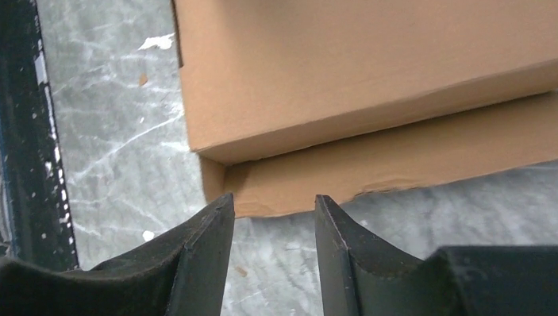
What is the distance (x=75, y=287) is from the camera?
4.3cm

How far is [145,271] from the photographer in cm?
6.7

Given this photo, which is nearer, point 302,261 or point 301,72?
point 301,72

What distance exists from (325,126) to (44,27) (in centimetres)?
32.5

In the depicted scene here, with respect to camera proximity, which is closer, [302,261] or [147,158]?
[302,261]

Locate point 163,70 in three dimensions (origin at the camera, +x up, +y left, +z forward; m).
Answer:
(0.080, 0.105, 0.318)

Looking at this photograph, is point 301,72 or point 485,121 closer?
point 301,72

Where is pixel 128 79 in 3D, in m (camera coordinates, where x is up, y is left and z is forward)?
(0.074, 0.141, 0.326)

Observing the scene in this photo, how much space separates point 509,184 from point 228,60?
21.6 centimetres

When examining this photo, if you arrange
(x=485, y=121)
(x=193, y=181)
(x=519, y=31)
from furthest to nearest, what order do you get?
1. (x=193, y=181)
2. (x=485, y=121)
3. (x=519, y=31)

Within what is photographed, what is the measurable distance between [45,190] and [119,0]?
0.197 m

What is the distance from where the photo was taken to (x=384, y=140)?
257 mm

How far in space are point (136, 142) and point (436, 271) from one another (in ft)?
1.031

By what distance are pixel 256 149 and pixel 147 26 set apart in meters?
0.183

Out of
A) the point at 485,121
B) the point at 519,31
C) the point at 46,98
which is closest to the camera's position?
the point at 519,31

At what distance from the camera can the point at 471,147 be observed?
0.772 feet

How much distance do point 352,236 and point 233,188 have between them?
0.178 m

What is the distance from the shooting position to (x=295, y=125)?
0.212 m

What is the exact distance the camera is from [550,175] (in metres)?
0.235

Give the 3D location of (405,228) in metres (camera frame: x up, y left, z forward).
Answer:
(-0.052, -0.094, 0.252)

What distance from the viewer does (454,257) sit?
3.4 centimetres

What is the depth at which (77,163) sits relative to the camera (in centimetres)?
32.6

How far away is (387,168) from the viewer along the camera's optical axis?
0.242 metres
